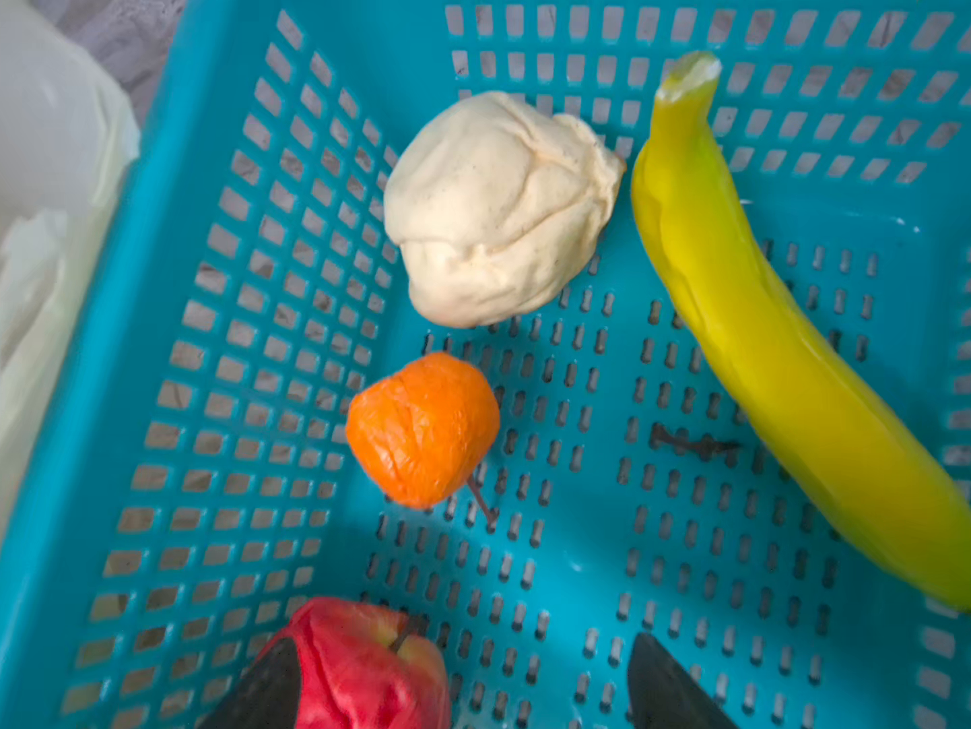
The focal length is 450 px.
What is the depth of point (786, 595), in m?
0.157
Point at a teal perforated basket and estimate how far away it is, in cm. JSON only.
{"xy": [921, 124], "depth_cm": 14.1}
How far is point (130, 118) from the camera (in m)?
0.109
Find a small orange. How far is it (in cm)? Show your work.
Pixel: (423, 428)
Opposite edges: (364, 470), (491, 389)
Size in pixels = √((491 - 364)² + (470 - 389)²) = 151 px
True size ≈ 4.8 cm
Distance = focal length · true size / size in pixels = 450 · 4.8 / 151 = 14.3 cm
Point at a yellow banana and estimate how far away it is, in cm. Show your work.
Pixel: (872, 478)
Opposite edges: (653, 106), (928, 594)
Size in pixels = √((928 - 653)² + (594 - 106)²) = 560 px
True size ≈ 14.0 cm
Distance = focal length · true size / size in pixels = 450 · 14.0 / 560 = 11.2 cm
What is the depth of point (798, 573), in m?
0.159
